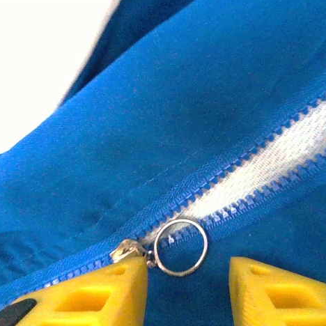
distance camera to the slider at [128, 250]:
9.5 centimetres
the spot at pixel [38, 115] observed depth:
9.5 centimetres
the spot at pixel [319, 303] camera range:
6.0 centimetres
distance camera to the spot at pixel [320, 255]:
8.4 centimetres
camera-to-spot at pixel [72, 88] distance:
9.0 centimetres
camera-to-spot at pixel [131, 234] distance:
9.9 centimetres
